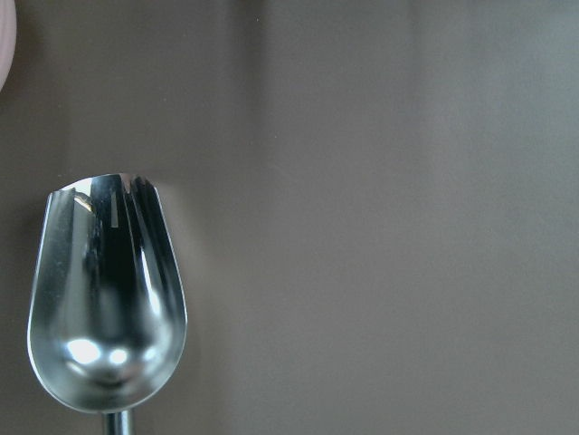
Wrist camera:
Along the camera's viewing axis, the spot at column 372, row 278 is 291mm out.
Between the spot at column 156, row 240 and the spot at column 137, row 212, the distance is 22mm.
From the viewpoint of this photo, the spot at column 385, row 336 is 294mm away.
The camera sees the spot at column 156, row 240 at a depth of 269mm.
